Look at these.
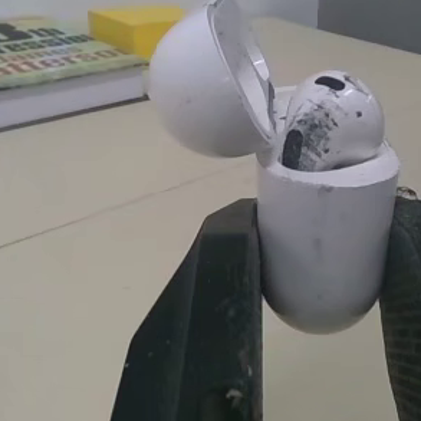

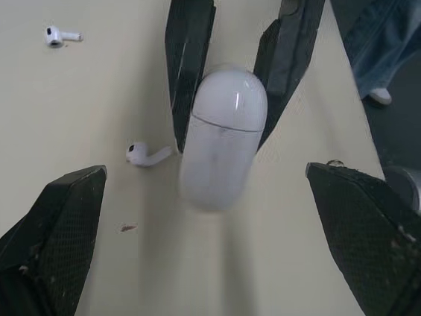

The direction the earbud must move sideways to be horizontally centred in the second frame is right.
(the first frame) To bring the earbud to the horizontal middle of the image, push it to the left.
